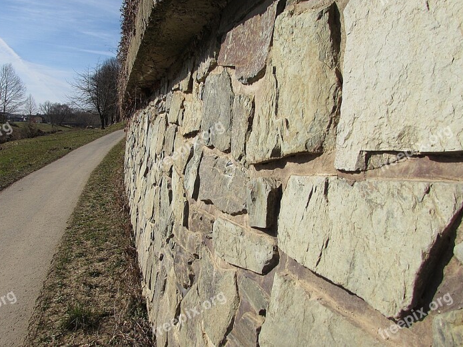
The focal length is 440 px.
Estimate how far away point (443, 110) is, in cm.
87.4
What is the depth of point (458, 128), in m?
0.857
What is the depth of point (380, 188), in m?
0.964
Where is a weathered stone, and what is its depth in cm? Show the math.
Pixel: (297, 89)
Edge pixels: (280, 157), (316, 12)
Apparent span = sqrt((316 - 280)^2 + (157 - 12)^2) = 149 px
Actual span: about 40.0 cm
Distance from the camera = focal length * actual span / apparent span = 440 * 40.0 / 149 = 118.1 cm
